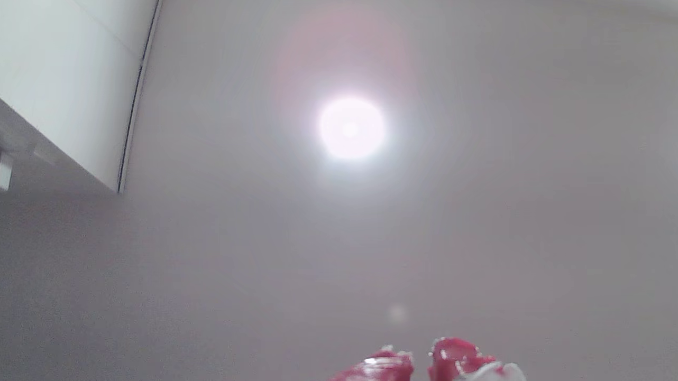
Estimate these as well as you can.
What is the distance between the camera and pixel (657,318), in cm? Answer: 72.4 cm
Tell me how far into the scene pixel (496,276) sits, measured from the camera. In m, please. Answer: 0.749 m
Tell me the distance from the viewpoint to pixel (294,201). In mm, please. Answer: 787 mm
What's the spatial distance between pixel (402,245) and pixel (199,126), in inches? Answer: 11.8 in
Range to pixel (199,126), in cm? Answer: 82.1 cm
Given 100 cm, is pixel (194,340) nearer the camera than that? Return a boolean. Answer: True
